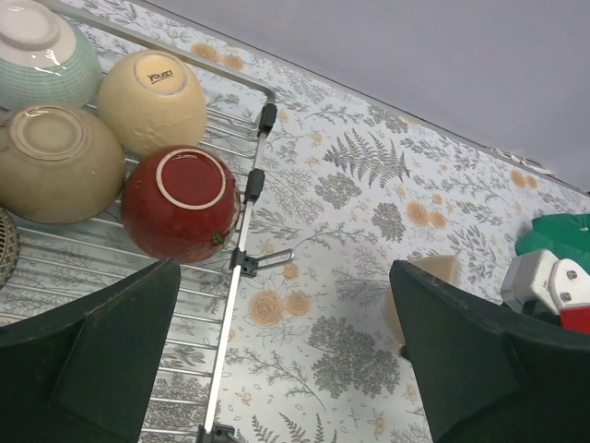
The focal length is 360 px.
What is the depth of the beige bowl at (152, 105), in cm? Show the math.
Actual span ≈ 10.0 cm
Edges: (99, 112), (202, 90)
Span in the image = √((202 - 99)² + (112 - 90)²) = 105 px
Depth = focal length · actual span / span in the image = 360 · 10.0 / 105 = 34.3 cm
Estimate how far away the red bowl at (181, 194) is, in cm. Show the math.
Actual span ≈ 10.3 cm
Edges: (123, 192), (238, 214)
Span in the image = √((238 - 123)² + (214 - 192)²) = 117 px
Depth = focal length · actual span / span in the image = 360 · 10.3 / 117 = 31.7 cm
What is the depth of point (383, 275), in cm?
48.6
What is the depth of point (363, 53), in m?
0.556
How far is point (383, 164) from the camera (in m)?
0.561
